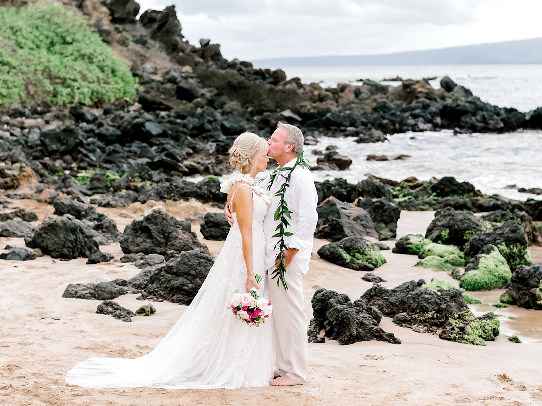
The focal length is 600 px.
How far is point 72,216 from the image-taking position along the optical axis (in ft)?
35.3

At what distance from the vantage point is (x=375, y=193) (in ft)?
48.5

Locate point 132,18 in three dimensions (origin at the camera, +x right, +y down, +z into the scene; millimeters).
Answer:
(-10573, -14059, 45442)

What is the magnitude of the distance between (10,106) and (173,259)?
21.8 metres

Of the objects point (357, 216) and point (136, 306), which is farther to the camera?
point (357, 216)

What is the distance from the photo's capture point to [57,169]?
17202mm

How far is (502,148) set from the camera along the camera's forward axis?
27.7 m

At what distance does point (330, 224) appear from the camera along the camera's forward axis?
36.8ft

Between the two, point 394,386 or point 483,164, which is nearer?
point 394,386

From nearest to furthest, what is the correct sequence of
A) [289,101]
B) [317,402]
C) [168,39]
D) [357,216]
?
[317,402], [357,216], [289,101], [168,39]

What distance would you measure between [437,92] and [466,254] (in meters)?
36.2

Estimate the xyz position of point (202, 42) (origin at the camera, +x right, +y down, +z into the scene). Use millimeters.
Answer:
(-5474, -12762, 47389)

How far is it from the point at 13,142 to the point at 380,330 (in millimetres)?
16382

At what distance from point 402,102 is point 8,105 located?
26690mm

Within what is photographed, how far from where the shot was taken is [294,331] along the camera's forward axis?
184 inches

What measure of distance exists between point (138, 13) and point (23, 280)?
139 feet

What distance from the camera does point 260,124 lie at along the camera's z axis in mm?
30789

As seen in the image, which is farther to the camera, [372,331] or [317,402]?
[372,331]

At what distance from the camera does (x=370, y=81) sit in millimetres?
48043

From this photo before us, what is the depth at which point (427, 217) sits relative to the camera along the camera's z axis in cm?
1381

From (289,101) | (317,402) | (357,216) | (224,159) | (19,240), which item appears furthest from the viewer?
(289,101)

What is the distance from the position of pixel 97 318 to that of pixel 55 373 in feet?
5.80

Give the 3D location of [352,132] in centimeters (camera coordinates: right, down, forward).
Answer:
(427, -369, 3141)
